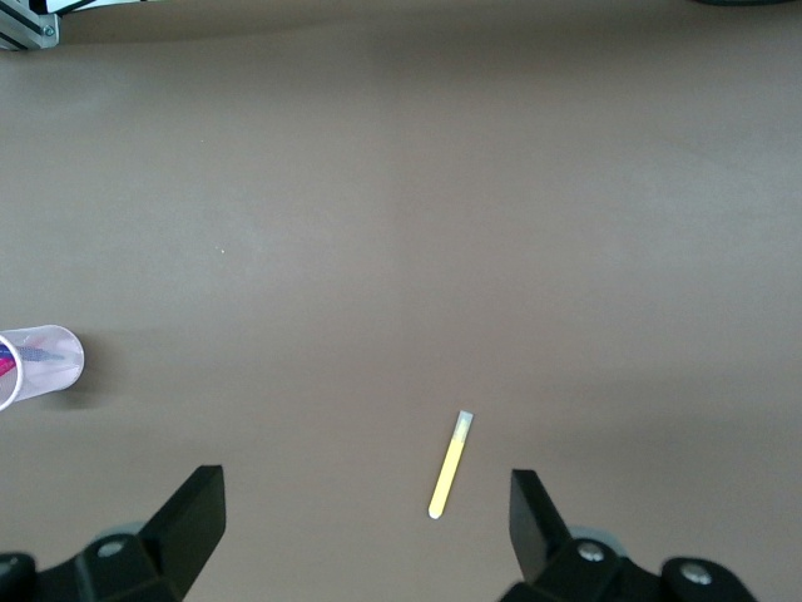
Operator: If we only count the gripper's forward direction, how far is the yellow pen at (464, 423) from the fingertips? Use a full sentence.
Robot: The yellow pen lies ahead of the gripper tips, along the gripper axis, by 39.9 centimetres.
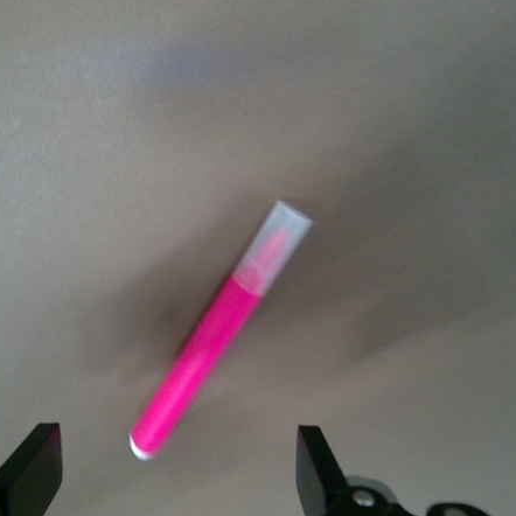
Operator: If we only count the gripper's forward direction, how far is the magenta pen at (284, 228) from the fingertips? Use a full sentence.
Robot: The magenta pen lies ahead of the gripper tips, along the gripper axis, by 2.6 centimetres.
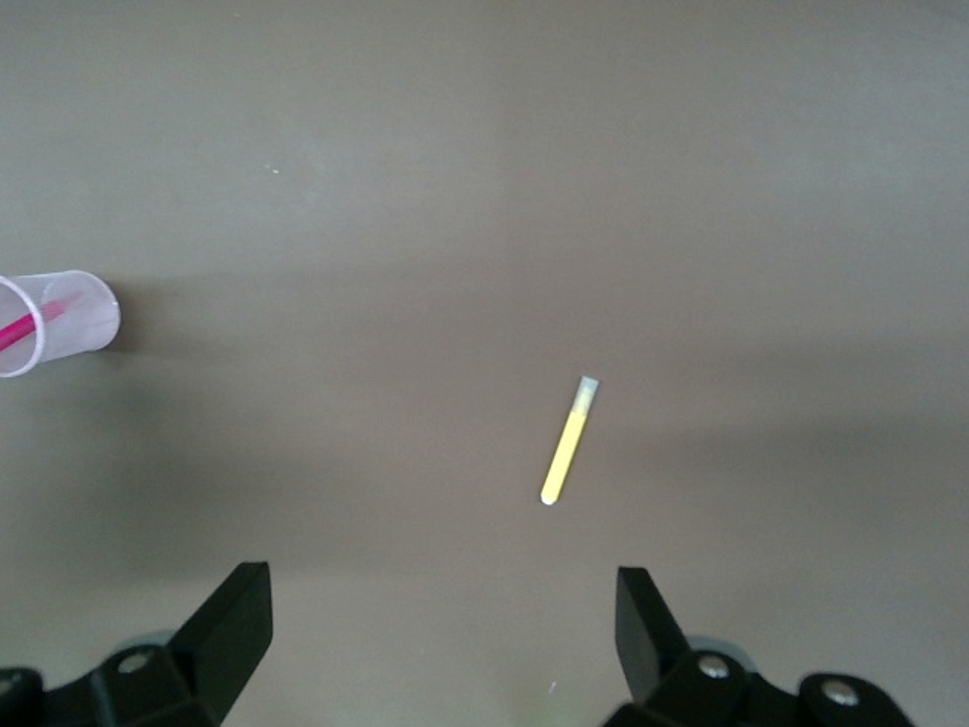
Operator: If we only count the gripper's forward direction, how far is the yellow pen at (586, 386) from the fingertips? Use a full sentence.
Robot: The yellow pen lies ahead of the gripper tips, along the gripper axis, by 39.0 centimetres.
